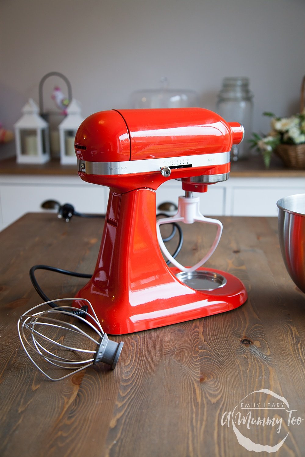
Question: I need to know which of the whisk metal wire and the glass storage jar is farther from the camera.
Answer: Of the two, the whisk metal wire and the glass storage jar, the farther is the glass storage jar.

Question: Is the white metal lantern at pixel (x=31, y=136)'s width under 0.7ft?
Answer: yes

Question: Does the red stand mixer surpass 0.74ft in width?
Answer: no

